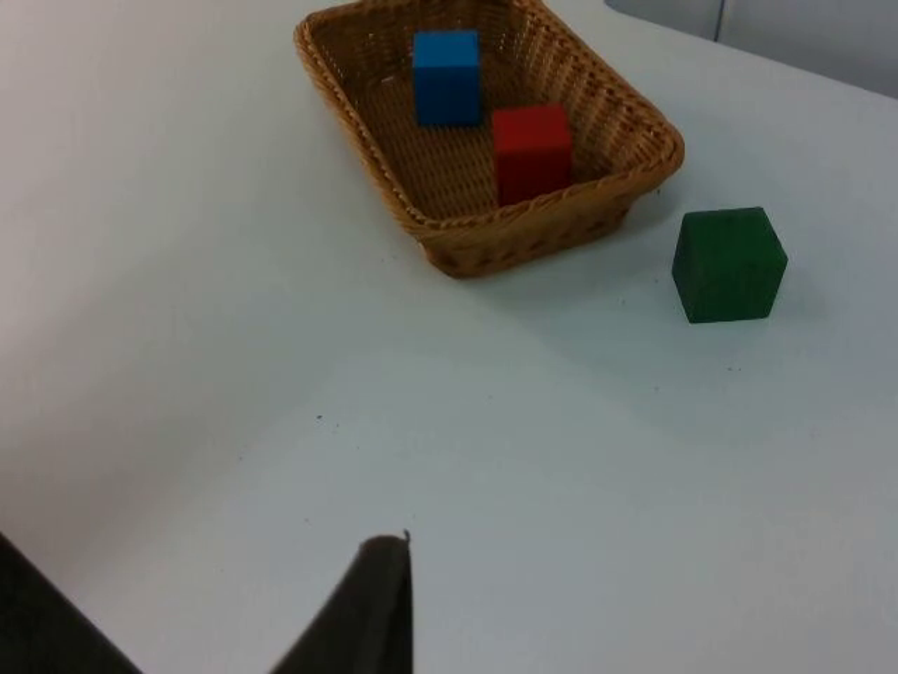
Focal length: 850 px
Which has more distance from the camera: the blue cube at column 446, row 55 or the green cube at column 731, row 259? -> The blue cube, by depth.
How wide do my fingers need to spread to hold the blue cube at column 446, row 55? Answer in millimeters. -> roughly 48 mm
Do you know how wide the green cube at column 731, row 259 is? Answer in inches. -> About 2.8 in, judging by the image.
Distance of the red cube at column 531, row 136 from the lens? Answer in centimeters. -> Roughly 56.7 cm from the viewpoint.
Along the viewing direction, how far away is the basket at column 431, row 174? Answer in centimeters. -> The depth is 63.1 cm.
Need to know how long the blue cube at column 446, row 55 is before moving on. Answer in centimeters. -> Roughly 6.8 cm at its longest.
